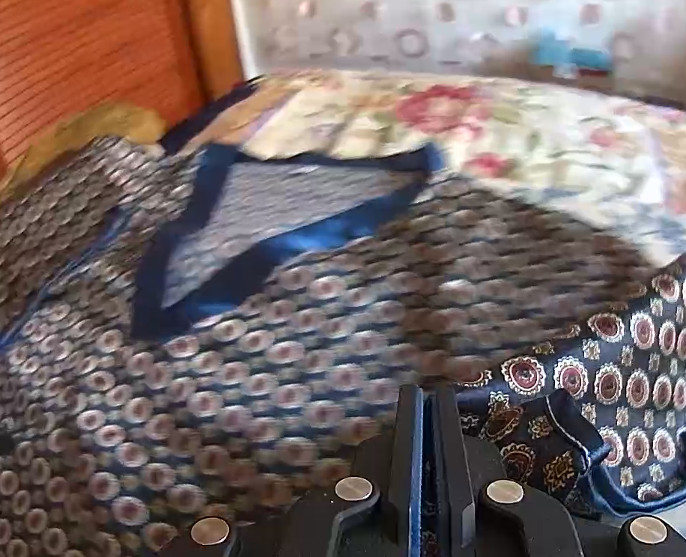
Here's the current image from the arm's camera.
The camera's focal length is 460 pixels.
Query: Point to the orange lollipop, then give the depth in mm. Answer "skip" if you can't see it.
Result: skip
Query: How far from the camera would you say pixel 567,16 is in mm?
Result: 1514
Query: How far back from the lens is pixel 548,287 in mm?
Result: 229
